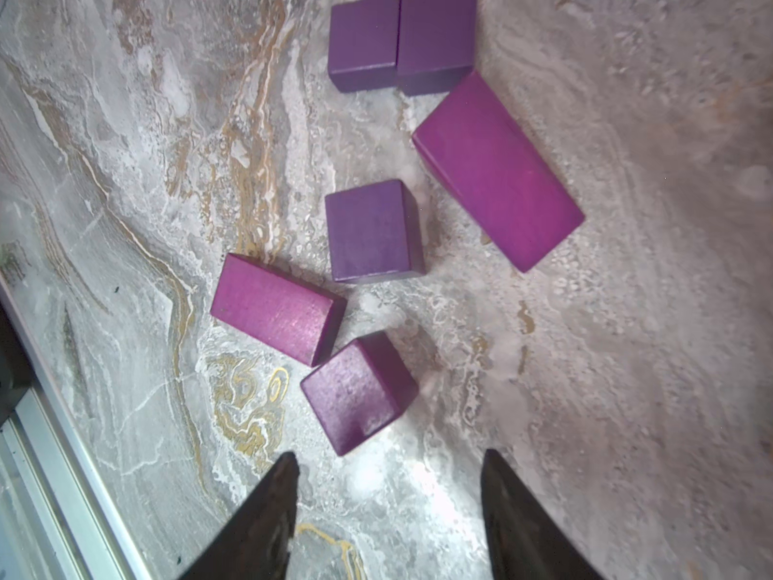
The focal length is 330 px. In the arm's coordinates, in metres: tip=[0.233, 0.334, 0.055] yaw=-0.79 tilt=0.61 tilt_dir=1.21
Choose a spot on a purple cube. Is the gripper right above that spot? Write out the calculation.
Purple cube: at (357, 391)
Going straight down, the gripper lands at: (415, 423)
Error right in the picture ~ -0.015 m
Error up in the picture ~ 0.018 m
Picture right, in the arm's axes = (cos(yaw), sin(yaw)) = (cos(-0.79), sin(-0.79)) = (0.704, -0.710)
Picture up, in the arm's axes = (-sin(yaw), cos(yaw)) = (0.710, 0.704)
Move = error right * picture right + error up * picture up = -0.015 * (0.704, -0.710) + 0.018 * (0.710, 0.704) = (0.002, 0.023) m
New position = tip + move = (0.233, 0.334) + (0.002, 0.023) = (0.235, 0.357) m
Distance to move = sqrt(0.002**2 + 0.023**2) = 0.023 m
Lined up (within 0.02 m)? 0.023 >= 0.02, so no
